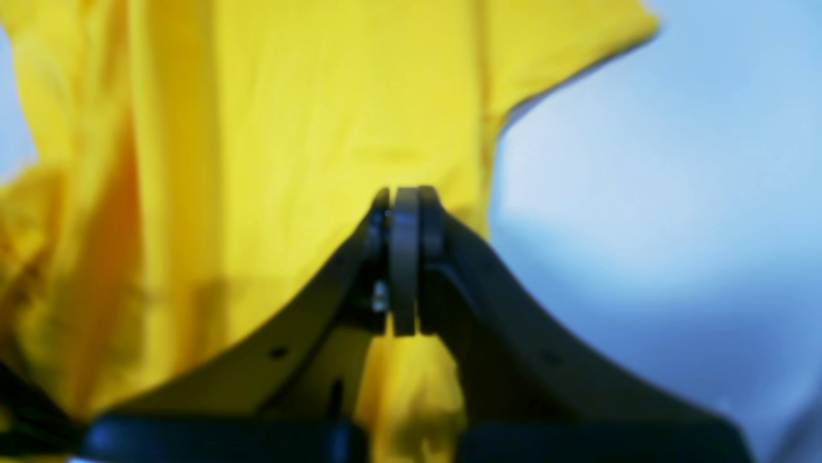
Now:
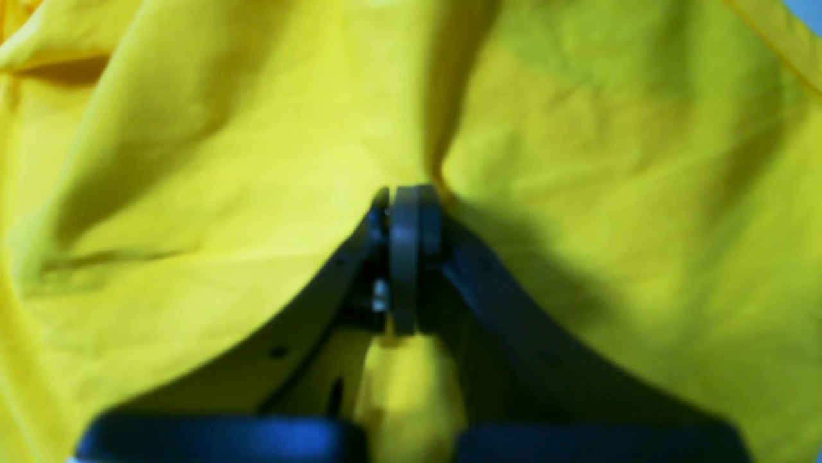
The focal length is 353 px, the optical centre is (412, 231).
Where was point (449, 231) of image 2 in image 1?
on the gripper
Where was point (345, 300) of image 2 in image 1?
on the gripper
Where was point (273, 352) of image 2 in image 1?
on the gripper
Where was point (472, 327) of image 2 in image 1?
on the gripper
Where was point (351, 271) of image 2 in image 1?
on the gripper
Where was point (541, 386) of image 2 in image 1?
on the gripper
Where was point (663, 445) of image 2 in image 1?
on the gripper
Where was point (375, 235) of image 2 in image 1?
on the gripper
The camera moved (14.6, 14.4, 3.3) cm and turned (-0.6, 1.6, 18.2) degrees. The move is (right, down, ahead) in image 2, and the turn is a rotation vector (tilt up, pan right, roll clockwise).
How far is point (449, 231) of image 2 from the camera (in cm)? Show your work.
Same point in image 1: it moves with the camera, so can't triangulate
Estimated depth ~ 9.5 cm
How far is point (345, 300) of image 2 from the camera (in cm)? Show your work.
Same point in image 1: it moves with the camera, so can't triangulate
Estimated depth ~ 7.4 cm
